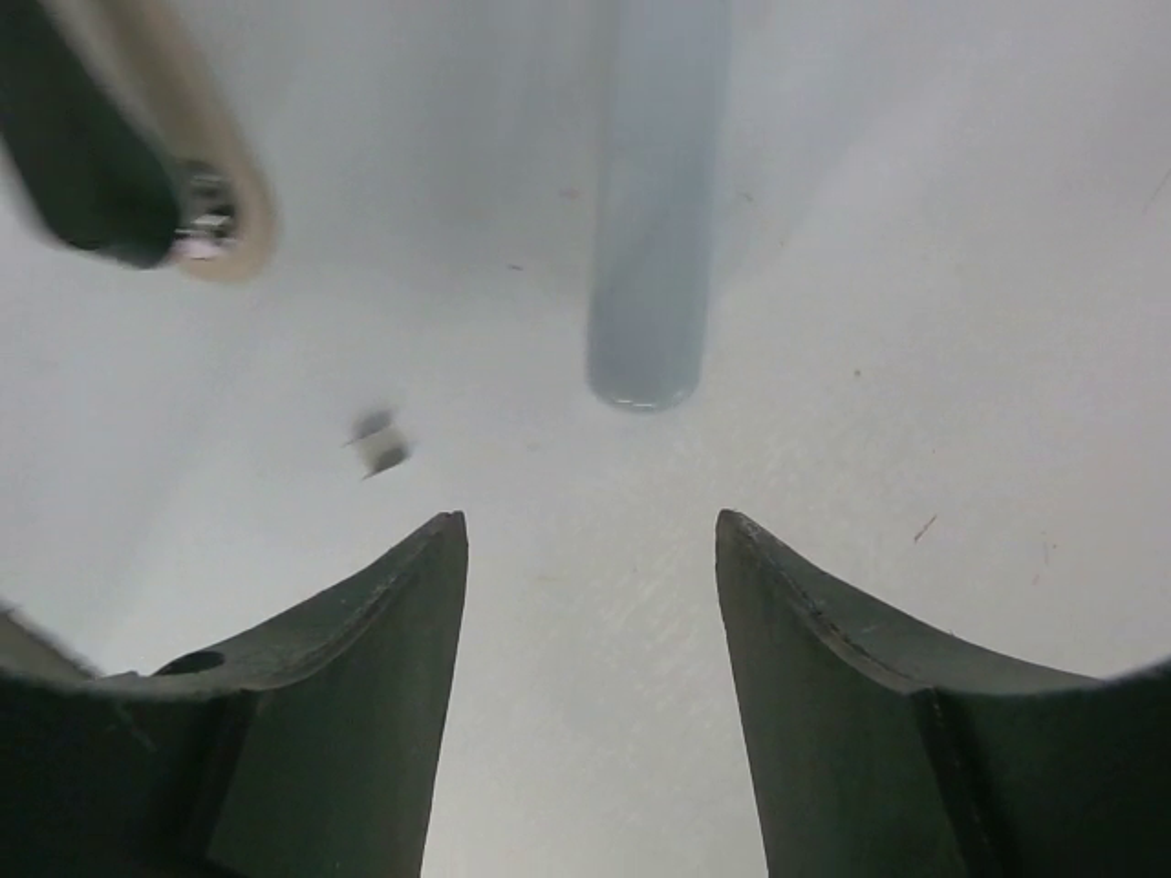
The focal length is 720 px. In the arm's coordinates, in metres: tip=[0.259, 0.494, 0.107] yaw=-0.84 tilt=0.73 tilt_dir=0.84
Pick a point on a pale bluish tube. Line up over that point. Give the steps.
Pale bluish tube: pixel (668, 64)
Spot straight below the gripper: (616, 453)
Offset right in the image: about 0.016 m
Offset up in the image: about 0.101 m
Image right, in the arm's axes = (cos(yaw), sin(yaw)) = (cos(-0.84), sin(-0.84)) = (0.667, -0.745)
Image up, in the arm's axes = (-sin(yaw), cos(yaw)) = (0.745, 0.667)
Move = offset right * image right + offset up * image up = 0.016 * (0.667, -0.745) + 0.101 * (0.745, 0.667) = (0.086, 0.055) m
New position = tip + move = (0.259, 0.494) + (0.086, 0.055) = (0.345, 0.549) m
Distance to move = sqrt(0.086^2 + 0.055^2) = 0.102 m
Lined up before the move (within 0.02 m)? 0.102 >= 0.02, so no
